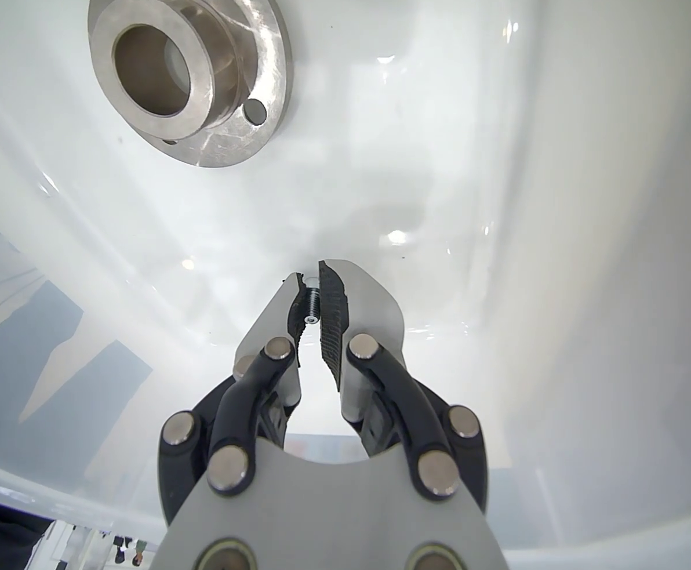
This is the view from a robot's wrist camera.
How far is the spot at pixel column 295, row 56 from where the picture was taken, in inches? 2.9 inches
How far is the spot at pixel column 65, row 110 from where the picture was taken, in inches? 3.4 inches
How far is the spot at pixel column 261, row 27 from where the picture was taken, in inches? 2.5 inches
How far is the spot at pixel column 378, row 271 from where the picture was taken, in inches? 5.1 inches
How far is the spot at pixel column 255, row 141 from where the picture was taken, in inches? 3.3 inches
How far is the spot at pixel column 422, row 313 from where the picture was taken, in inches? 5.8 inches
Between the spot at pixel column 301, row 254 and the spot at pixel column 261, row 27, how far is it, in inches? 3.1 inches
